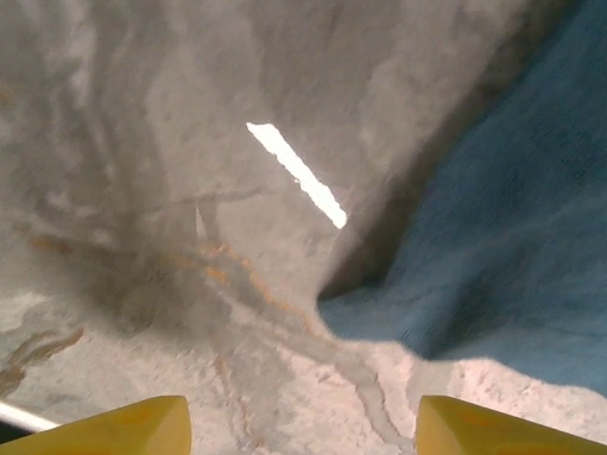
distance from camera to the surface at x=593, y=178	6.8 centimeters
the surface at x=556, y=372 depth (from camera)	11.0 centimeters
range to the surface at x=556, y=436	7.1 centimeters
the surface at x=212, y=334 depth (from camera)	9.7 centimeters
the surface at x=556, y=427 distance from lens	13.6 centimeters
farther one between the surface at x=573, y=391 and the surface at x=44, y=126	the surface at x=573, y=391
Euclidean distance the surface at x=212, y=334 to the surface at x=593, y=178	7.4 centimeters
